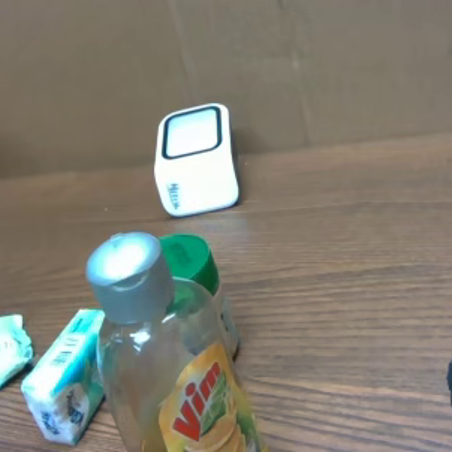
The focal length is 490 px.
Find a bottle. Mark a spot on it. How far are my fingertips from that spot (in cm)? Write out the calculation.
Where the fingertips would meet: pixel (218, 358), depth ≈ 9.5 cm
Bottle: pixel (178, 400), depth ≈ 19.7 cm
Ahead = object depth − fingertip depth = 19.7 − 9.5 = 10.2 cm
Right of the fingertips ≈ -1.6 cm
Down from the fingertips ≈ 5.5 cm
Straight-line distance = √(ahead² + right² + down²) = √(10.2² + (-1.6)² + 5.5²) = 11.7 cm
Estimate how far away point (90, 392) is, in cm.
32.5
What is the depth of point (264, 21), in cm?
58.0
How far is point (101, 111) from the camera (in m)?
0.737
